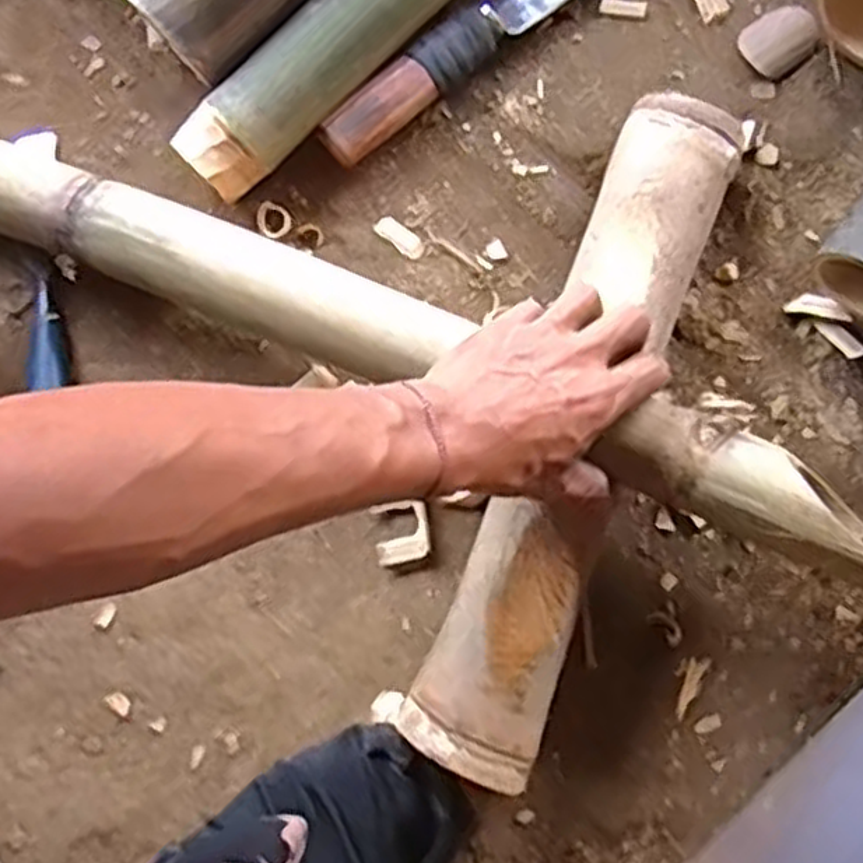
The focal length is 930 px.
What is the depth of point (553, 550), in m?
0.515
